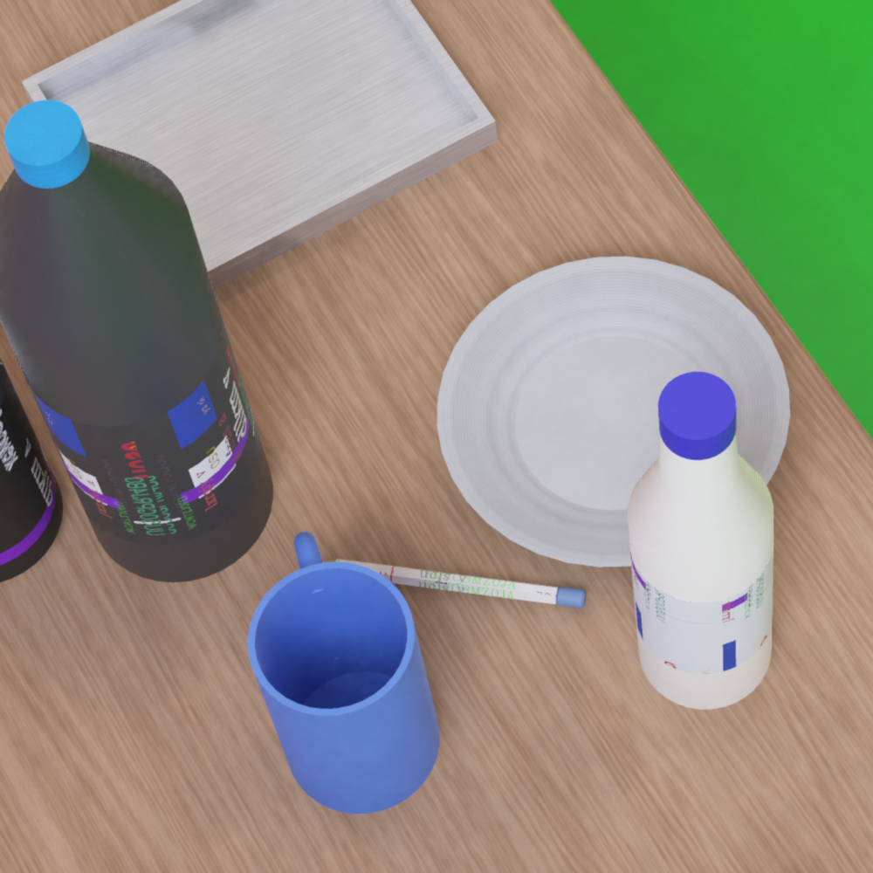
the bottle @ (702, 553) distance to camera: 1.19 m.
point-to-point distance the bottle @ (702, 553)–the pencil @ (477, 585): 0.19 m.
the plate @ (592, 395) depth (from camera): 1.40 m.
